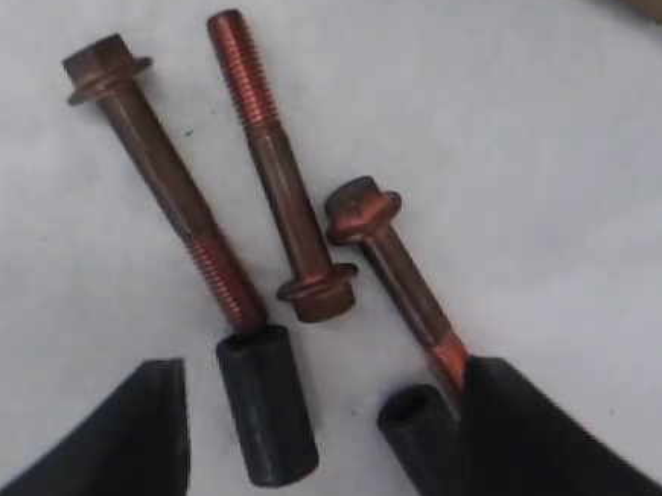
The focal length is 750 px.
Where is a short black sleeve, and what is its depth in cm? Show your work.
Location: (267, 405)
Endpoints: (249, 331), (287, 483)
Size in the image = sqrt((287 - 249)^2 + (483 - 331)^2) = 157 px
True size: about 3.7 cm
Depth = focal length * true size / size in the image = 750 * 3.7 / 157 = 17.7 cm
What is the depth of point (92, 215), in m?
0.175
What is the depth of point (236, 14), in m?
0.172
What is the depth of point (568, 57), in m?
0.202
